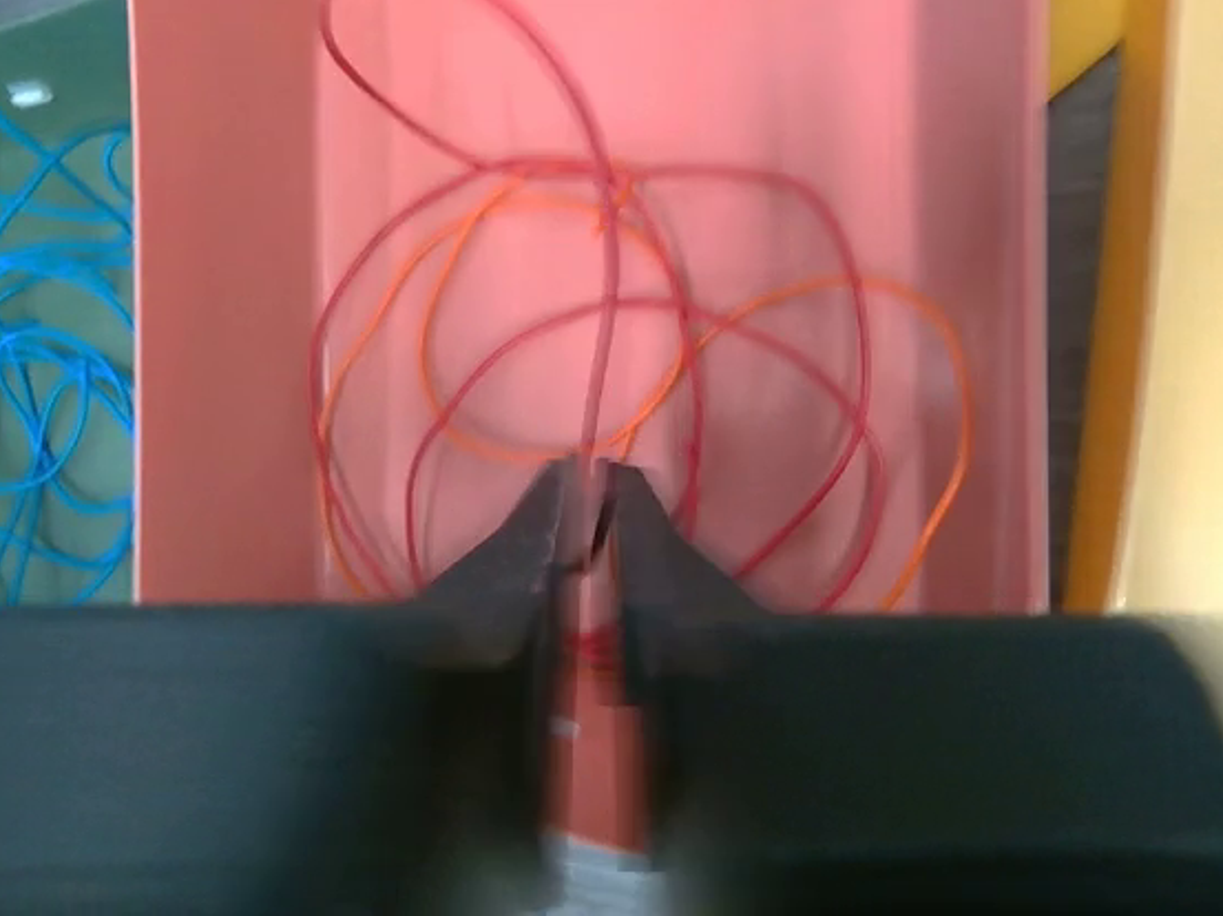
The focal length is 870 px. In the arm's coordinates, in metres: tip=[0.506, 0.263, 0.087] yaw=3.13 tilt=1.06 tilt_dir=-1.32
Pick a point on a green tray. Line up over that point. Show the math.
Green tray: at (69, 51)
Going straight down, the gripper lands at: (698, 491)
Offset right in the image ≈ -0.160 m
Offset up in the image ≈ 0.115 m
Image right, in the arm's axes = (cos(yaw), sin(yaw)) = (cos(3.13), sin(3.13)) = (-1.000, 0.012)
Image up, in the arm's axes = (-sin(yaw), cos(yaw)) = (-0.012, -1.000)
Move = offset right * image right + offset up * image up = -0.160 * (-1.000, 0.012) + 0.115 * (-0.012, -1.000) = (0.159, -0.117) m
New position = tip + move = (0.506, 0.263) + (0.159, -0.117) = (0.665, 0.146) m
Length of the move = sqrt(0.159^2 + (-0.117)^2) = 0.197 m
Lined up to begin with (within 0.02 m)? 0.197 >= 0.02, so no
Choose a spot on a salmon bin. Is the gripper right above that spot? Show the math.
Salmon bin: at (571, 25)
Going straight down, the gripper lands at: (698, 491)
Offset right in the image ≈ -0.026 m
Offset up in the image ≈ 0.112 m
Image right, in the arm's axes = (cos(yaw), sin(yaw)) = (cos(3.13), sin(3.13)) = (-1.000, 0.012)
Image up, in the arm's axes = (-sin(yaw), cos(yaw)) = (-0.012, -1.000)
Move = offset right * image right + offset up * image up = -0.026 * (-1.000, 0.012) + 0.112 * (-0.012, -1.000) = (0.025, -0.112) m
New position = tip + move = (0.506, 0.263) + (0.025, -0.112) = (0.531, 0.151) m
Length of the move = sqrt(0.025^2 + (-0.112)^2) = 0.115 m
Lined up (within 0.02 m)? 0.115 >= 0.02, so no
